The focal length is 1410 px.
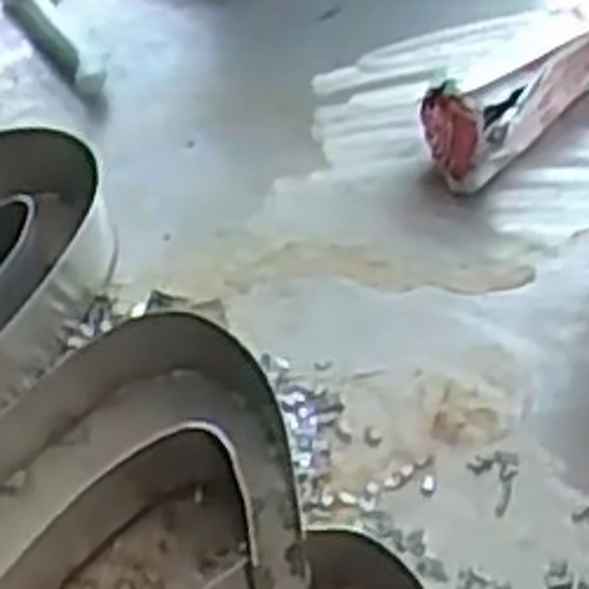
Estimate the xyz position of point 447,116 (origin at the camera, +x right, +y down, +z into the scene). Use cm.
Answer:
(7.6, -8.8, 69.8)

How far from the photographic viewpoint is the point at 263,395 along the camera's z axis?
0.63m

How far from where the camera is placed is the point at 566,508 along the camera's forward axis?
60.3cm

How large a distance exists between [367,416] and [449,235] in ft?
0.40

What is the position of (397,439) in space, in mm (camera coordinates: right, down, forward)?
(46, 65, 627)

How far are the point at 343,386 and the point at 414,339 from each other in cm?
4.3

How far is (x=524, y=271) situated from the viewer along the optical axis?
686mm

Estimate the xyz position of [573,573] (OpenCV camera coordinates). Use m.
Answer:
(0.118, 0.118, 0.588)

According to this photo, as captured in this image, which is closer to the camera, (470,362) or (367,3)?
(470,362)

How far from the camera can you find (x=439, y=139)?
0.70 meters

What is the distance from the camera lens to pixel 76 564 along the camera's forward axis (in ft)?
1.96

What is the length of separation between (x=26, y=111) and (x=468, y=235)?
0.810 ft

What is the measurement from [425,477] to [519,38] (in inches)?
9.50

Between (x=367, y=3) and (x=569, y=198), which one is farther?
(x=367, y=3)

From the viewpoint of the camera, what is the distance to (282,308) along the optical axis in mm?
683

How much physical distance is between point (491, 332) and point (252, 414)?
0.401 feet

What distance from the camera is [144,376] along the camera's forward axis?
0.64 meters

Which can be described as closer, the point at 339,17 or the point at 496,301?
the point at 496,301

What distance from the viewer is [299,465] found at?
0.62m

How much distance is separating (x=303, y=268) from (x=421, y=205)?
0.237 feet

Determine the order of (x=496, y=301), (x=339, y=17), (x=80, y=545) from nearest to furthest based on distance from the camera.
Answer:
(x=80, y=545), (x=496, y=301), (x=339, y=17)

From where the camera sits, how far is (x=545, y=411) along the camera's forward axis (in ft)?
2.07

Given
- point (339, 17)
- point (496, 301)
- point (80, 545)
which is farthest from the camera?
point (339, 17)
